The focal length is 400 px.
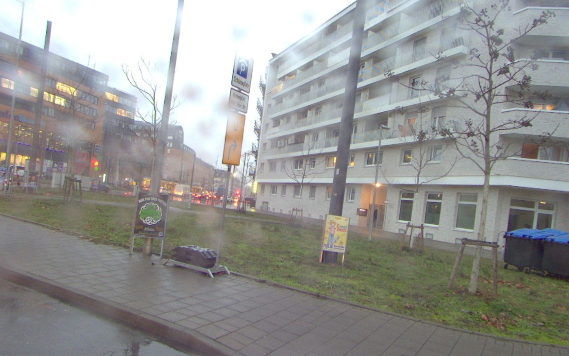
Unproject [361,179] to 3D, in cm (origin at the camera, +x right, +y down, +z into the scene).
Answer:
(692, 16, 3632)

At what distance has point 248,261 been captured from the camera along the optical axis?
9.01 metres

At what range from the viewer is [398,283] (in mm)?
8733

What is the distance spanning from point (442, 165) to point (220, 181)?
24.5 m

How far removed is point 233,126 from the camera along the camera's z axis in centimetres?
706

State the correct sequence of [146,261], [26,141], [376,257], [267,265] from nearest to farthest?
[146,261]
[267,265]
[376,257]
[26,141]

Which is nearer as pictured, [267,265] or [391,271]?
[267,265]

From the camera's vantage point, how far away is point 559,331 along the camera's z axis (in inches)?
247

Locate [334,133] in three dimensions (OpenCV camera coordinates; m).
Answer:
(5.27, -4.43, 42.96)

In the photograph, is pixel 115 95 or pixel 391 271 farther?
pixel 115 95

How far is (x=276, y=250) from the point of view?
11.5m

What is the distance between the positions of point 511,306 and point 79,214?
13.8 meters

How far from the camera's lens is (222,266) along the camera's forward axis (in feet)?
23.9

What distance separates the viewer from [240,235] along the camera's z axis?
14.5m

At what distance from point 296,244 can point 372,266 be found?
139 inches

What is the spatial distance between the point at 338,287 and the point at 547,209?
26.6 metres

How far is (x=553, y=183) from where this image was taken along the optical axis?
23.4m

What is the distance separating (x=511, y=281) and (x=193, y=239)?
888 cm

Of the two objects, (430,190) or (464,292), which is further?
(430,190)

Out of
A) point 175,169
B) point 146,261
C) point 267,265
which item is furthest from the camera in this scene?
point 267,265

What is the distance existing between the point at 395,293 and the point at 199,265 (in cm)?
373

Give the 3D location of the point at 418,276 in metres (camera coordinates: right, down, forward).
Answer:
(3.28, 2.34, 9.79)

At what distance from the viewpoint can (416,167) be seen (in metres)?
30.6
